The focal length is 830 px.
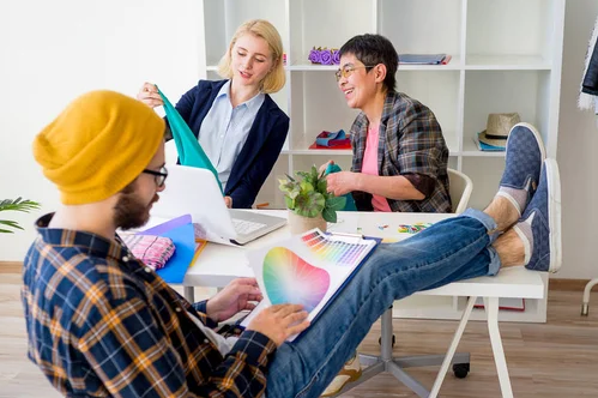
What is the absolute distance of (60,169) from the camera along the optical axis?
56.6 inches

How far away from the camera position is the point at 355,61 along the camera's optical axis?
312 centimetres

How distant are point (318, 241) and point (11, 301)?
7.55 ft

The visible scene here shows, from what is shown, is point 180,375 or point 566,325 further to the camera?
point 566,325

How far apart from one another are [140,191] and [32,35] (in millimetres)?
2965

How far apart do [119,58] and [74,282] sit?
113 inches

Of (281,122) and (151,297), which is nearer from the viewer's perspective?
(151,297)

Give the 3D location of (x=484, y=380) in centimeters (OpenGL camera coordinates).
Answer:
(70, -69, -312)

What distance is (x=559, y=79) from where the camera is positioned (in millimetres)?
3530

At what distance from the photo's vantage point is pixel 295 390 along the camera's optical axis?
1.74 m

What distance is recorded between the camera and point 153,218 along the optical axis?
8.10ft

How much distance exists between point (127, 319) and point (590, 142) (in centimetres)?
299

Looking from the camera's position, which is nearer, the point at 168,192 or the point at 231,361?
the point at 231,361

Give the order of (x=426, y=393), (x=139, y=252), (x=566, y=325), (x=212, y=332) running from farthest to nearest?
(x=566, y=325) → (x=426, y=393) → (x=139, y=252) → (x=212, y=332)

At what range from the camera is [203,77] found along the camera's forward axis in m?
3.77

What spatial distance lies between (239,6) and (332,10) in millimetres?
458

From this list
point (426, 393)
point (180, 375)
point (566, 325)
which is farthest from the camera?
point (566, 325)

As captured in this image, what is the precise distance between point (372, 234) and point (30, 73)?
251 centimetres

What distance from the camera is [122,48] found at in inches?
163

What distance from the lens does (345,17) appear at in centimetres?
400

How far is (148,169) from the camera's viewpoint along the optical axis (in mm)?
1518

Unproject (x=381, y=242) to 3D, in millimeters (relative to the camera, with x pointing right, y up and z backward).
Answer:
(223, -118, -2239)

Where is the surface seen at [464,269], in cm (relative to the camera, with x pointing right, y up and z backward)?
(42, -18, -211)
